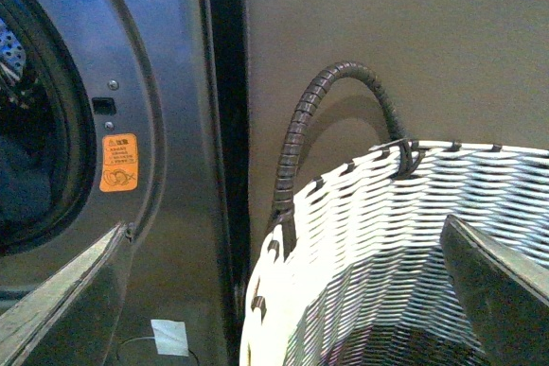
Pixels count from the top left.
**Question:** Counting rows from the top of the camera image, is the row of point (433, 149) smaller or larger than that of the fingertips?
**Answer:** smaller

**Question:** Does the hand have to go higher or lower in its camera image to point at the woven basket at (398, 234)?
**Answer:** down

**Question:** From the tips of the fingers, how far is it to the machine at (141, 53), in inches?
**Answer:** 8.6 inches

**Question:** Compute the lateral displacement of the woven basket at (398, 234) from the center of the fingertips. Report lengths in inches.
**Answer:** 5.2 inches to the right

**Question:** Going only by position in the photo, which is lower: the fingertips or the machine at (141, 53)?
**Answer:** the fingertips

